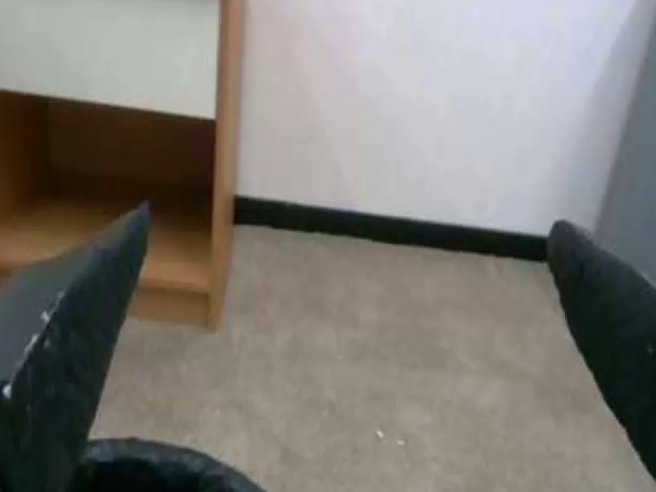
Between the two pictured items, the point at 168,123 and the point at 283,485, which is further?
the point at 168,123

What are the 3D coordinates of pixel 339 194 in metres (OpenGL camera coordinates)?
(0.026, 0.086, -1.144)

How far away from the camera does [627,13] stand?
3.473 feet

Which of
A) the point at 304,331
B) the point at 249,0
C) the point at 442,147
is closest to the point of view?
the point at 304,331

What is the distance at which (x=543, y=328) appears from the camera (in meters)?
1.024

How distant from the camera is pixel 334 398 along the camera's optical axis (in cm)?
79.0

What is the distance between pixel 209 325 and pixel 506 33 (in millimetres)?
725

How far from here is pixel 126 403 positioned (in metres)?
0.713

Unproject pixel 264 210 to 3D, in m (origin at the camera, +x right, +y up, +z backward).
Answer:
(-0.138, 0.059, -1.134)

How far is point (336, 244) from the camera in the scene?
113.9cm

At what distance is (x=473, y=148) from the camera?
113.2 centimetres

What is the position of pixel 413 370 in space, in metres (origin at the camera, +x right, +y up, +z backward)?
(0.141, -0.154, -0.872)

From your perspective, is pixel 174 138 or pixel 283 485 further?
pixel 174 138

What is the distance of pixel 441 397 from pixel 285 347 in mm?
257

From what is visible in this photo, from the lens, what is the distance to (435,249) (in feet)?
3.922

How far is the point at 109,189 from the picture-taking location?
1009 mm

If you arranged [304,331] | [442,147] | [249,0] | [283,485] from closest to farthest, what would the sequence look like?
[283,485], [304,331], [249,0], [442,147]

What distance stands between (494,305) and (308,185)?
427 mm

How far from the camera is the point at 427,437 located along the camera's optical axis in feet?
2.502

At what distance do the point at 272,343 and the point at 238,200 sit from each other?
34.3cm

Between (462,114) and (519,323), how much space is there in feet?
1.121

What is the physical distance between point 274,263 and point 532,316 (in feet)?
1.708

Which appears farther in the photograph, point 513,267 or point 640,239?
point 513,267
